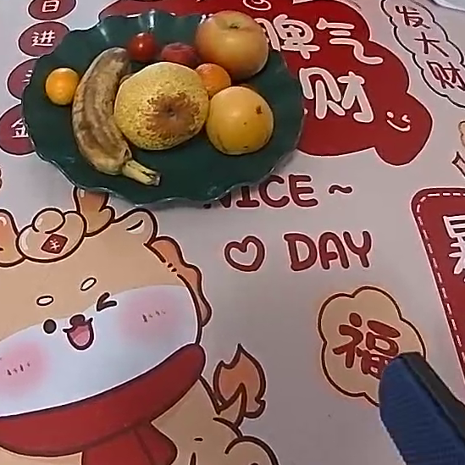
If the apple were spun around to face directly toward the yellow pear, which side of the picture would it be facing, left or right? Left
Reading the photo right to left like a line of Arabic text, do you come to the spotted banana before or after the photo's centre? After
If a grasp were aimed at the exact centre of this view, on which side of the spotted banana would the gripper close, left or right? Right
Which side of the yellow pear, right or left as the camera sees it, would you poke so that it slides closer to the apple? Left
